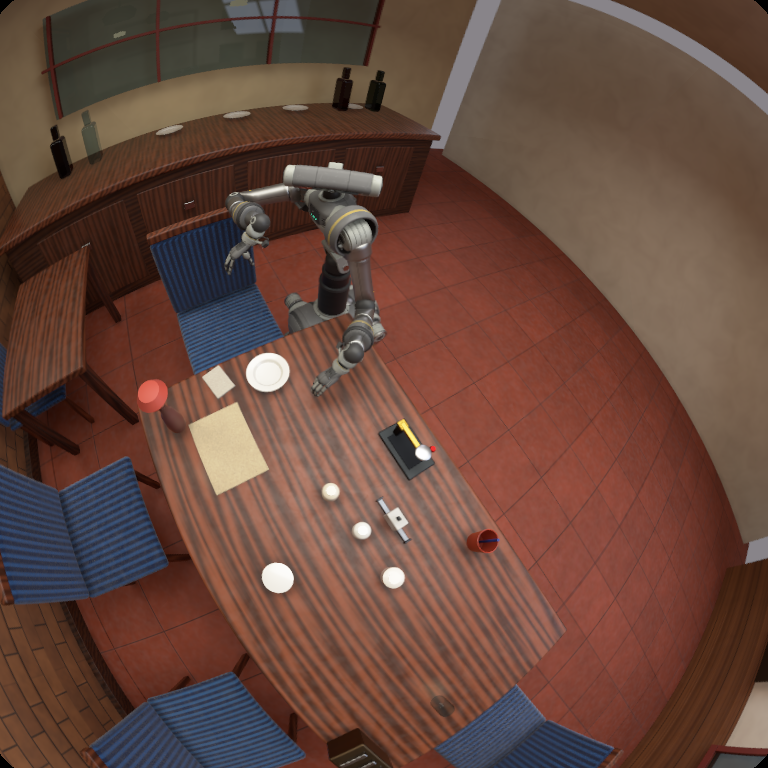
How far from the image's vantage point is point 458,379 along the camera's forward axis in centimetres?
239.5

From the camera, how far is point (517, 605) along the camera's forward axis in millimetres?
995

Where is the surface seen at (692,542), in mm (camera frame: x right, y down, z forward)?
(3511, 1804, 2117)

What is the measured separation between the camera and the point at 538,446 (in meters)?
2.267

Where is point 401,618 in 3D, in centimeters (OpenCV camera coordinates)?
(6.1, 81.8, 91.5)

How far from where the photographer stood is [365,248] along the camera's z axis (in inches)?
42.75

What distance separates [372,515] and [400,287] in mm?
2124

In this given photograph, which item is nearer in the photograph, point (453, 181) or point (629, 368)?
point (629, 368)

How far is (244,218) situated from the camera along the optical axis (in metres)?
1.007

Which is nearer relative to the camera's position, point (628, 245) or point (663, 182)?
point (663, 182)

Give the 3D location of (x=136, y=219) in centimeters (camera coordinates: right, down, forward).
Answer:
(-183.8, -122.2, 166.7)

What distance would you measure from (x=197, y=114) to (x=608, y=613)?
19.277 feet

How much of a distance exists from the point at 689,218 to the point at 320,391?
4388 mm

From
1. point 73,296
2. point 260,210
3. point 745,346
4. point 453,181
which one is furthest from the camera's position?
point 453,181

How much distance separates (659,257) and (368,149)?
363.7 centimetres

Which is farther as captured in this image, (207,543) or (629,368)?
(629,368)

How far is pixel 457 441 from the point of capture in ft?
7.036

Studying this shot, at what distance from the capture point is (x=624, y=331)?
3416mm

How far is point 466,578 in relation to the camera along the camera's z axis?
1025mm

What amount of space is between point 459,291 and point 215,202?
2291 mm

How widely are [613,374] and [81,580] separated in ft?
15.005

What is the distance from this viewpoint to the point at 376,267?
2802 millimetres

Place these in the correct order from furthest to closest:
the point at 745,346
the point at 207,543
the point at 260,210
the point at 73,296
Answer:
the point at 745,346 > the point at 73,296 > the point at 260,210 > the point at 207,543
